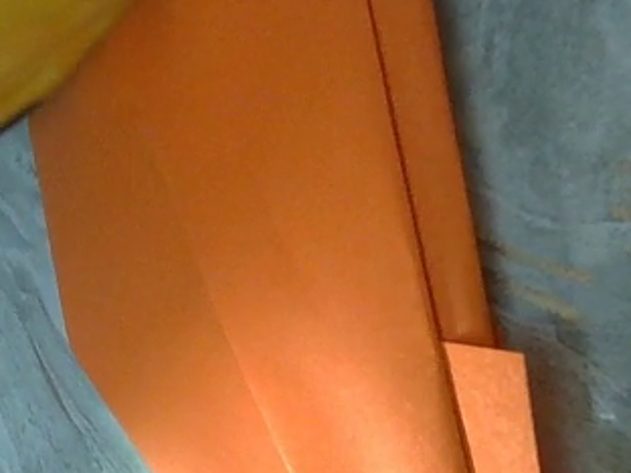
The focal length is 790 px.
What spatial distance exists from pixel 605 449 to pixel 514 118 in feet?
0.100

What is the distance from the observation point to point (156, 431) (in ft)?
0.428

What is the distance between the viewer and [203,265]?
11.1 cm

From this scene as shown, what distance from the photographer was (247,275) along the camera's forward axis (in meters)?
0.103

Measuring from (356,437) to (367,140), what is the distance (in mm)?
34

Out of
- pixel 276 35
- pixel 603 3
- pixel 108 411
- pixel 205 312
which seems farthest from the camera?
pixel 108 411

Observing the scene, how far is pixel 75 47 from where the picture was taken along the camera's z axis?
11.3 centimetres

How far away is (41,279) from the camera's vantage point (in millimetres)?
158

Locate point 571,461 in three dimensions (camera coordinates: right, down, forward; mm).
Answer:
(24, 21, 70)

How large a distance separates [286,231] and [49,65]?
0.143ft

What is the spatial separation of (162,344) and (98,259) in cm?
2.2

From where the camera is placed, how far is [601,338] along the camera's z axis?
0.066 metres

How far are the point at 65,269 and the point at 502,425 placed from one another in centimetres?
9.6

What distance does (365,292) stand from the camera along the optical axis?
86mm

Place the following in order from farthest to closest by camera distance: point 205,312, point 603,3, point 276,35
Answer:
point 205,312
point 276,35
point 603,3

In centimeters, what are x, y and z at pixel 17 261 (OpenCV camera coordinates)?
(-6.1, 0.6, 16.6)

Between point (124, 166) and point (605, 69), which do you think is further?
point (124, 166)

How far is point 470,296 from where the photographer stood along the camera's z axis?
0.249 feet

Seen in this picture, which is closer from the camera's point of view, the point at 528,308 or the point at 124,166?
the point at 528,308

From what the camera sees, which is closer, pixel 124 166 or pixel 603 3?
pixel 603 3

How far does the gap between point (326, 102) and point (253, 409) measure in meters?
0.045

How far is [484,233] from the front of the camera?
0.075m

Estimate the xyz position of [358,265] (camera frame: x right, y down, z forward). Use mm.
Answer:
(5, 3, 86)
